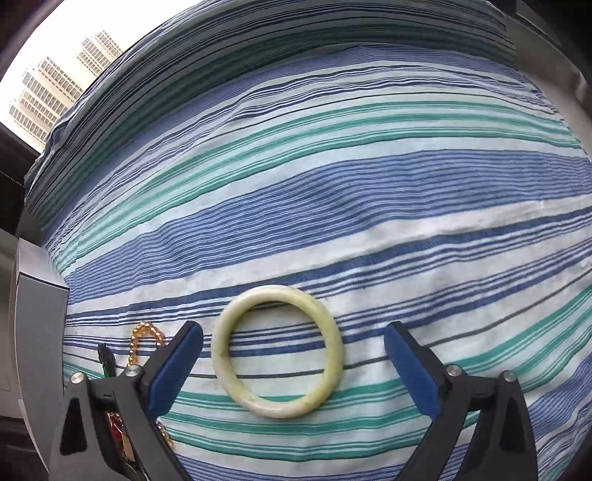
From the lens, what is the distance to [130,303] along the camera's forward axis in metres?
0.163

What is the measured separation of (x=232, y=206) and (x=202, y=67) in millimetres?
227

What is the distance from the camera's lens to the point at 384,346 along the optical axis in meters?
0.105

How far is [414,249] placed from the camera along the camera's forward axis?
115 mm

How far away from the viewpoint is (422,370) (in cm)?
6.8

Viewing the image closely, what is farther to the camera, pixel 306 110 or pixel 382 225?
pixel 306 110

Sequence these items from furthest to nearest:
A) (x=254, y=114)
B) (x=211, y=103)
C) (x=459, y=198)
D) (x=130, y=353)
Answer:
(x=211, y=103)
(x=254, y=114)
(x=130, y=353)
(x=459, y=198)

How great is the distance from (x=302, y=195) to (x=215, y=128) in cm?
13.8

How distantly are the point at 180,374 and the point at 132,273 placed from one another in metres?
0.143

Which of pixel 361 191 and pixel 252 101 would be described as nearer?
pixel 361 191

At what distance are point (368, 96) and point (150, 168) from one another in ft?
0.812

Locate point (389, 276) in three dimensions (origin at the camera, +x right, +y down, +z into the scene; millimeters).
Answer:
(51, 12, 115)

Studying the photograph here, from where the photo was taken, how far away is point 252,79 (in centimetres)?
22.0

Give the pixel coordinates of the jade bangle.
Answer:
(278,352)

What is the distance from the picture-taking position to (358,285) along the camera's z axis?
11.9cm

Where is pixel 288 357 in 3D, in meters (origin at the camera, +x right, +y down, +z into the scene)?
(-0.003, 0.058, 0.118)

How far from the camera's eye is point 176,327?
5.65 inches

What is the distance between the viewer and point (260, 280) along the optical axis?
13.7 cm
